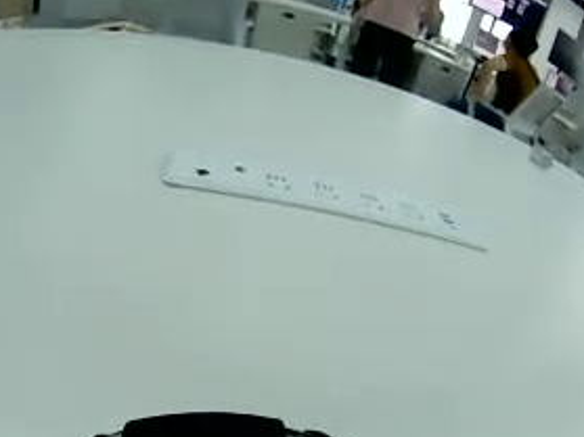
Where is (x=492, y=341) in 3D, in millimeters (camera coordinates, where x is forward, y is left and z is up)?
(283, -144, -80)

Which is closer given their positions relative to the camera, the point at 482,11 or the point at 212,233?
the point at 212,233

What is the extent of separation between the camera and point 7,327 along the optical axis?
0.177 metres

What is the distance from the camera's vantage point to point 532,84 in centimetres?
296.2

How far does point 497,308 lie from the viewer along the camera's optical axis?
12.60 inches

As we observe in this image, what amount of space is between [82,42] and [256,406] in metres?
0.685

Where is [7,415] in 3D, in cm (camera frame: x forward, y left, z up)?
(14.2, 11.7, -7.7)

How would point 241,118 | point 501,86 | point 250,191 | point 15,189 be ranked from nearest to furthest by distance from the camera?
point 15,189 < point 250,191 < point 241,118 < point 501,86

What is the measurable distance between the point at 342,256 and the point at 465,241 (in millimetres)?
156

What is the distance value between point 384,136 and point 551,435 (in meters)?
0.432

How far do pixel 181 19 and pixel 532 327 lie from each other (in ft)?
2.960

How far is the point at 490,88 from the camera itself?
3174 mm

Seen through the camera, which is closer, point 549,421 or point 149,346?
point 149,346

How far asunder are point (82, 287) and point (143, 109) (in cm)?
27.1

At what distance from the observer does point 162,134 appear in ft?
1.291

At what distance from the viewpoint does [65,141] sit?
343 millimetres

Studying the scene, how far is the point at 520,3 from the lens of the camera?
3.597 meters

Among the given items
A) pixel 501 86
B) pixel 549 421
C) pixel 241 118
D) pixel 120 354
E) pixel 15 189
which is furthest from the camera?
pixel 501 86

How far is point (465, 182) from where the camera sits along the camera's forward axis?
54.0cm

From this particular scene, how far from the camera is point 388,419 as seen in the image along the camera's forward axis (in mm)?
202

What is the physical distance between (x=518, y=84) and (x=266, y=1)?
195.2cm

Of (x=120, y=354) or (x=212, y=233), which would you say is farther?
(x=212, y=233)

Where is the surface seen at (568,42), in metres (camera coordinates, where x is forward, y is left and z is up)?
(3.833, -2.961, 2.029)
